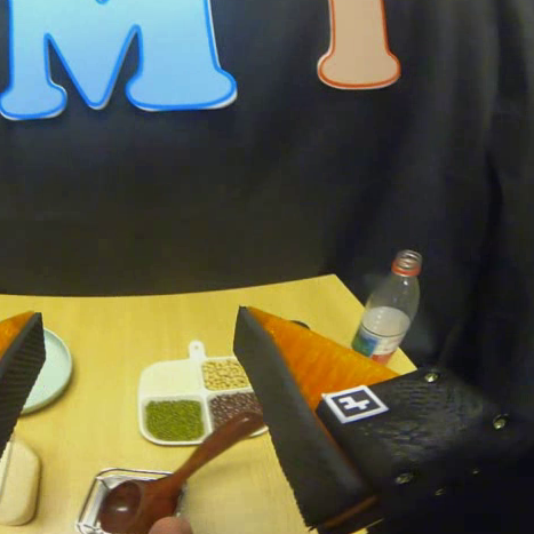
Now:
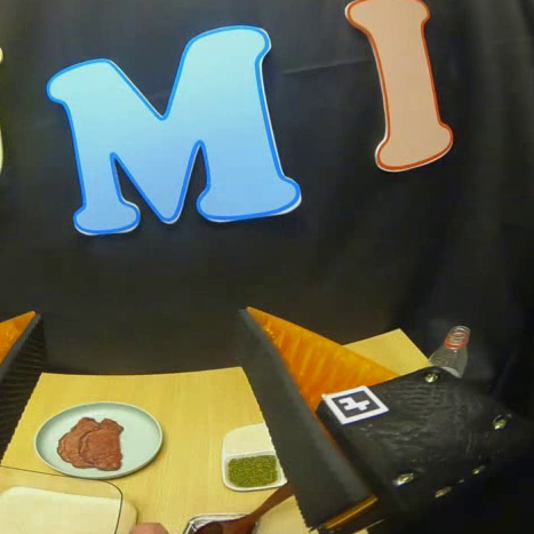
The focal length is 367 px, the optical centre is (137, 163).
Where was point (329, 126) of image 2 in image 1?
[272, 31]
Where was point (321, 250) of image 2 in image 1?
[255, 160]
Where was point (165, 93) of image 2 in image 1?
out of view
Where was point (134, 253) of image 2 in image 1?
[57, 143]
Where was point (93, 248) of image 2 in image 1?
[15, 137]
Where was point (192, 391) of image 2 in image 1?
[108, 313]
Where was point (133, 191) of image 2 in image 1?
[62, 73]
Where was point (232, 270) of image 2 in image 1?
[158, 171]
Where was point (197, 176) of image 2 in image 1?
[130, 60]
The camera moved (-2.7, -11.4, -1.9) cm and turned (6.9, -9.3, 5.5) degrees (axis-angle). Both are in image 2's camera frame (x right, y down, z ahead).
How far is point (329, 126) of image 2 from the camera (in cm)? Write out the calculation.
Same point in image 1: (272, 31)
Lens distortion: too large to triangulate
Estimated depth ~ 46.2 cm
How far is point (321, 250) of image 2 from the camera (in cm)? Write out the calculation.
Same point in image 1: (255, 160)
Lens distortion: too large to triangulate
Estimated depth ~ 48.5 cm
